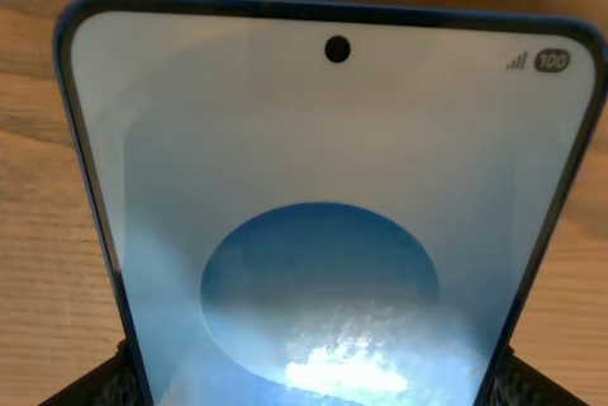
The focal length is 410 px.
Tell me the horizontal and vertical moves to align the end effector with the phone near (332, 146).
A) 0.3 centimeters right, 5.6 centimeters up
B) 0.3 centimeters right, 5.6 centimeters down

A) 0.3 centimeters right, 5.6 centimeters up

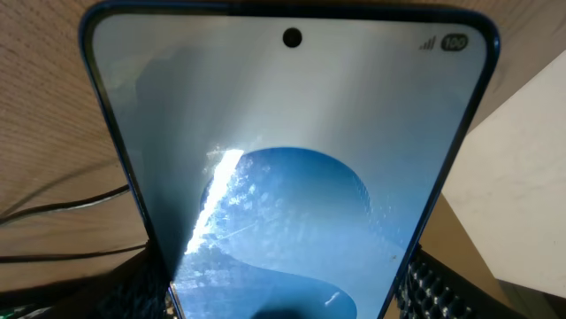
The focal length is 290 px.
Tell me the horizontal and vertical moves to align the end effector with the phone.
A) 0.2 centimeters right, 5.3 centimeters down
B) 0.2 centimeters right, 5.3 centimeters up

B) 0.2 centimeters right, 5.3 centimeters up

